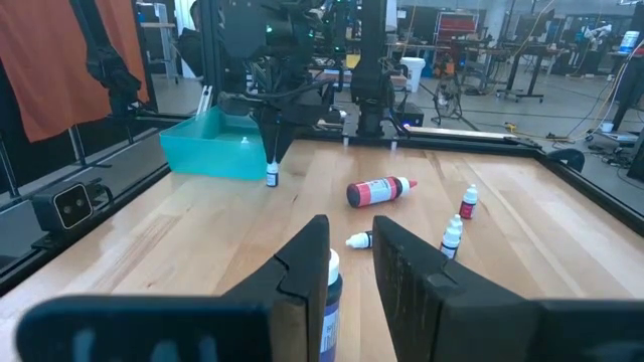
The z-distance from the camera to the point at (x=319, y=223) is 9.7cm.
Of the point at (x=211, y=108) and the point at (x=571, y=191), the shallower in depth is the point at (x=571, y=191).
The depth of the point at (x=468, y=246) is 40.4cm.
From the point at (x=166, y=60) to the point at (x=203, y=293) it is 448.3cm.
